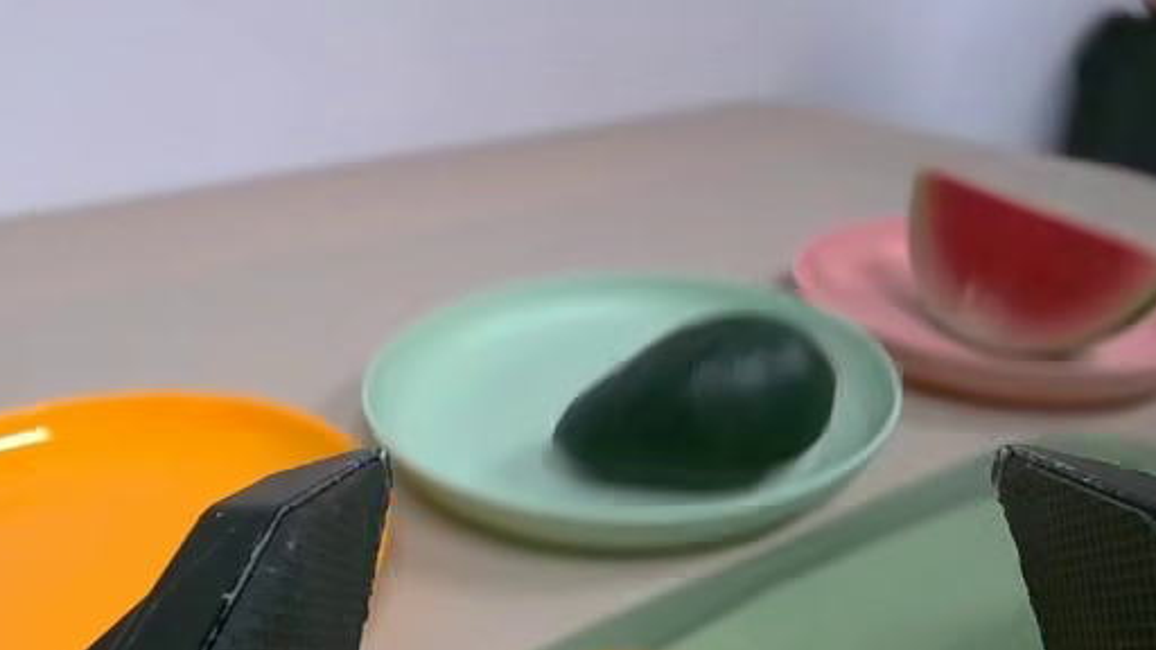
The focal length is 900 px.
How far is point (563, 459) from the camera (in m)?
0.309
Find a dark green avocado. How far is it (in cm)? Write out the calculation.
Location: (728, 398)
Opposite edges: (598, 478), (816, 342)
Size in the image = √((816 − 598)² + (478 − 342)²) = 257 px
Real size ≈ 8.4 cm
Distance = focal length × real size / size in the image = 900 × 8.4 / 257 = 29.4 cm
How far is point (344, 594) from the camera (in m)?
0.087
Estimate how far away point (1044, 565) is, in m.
0.092
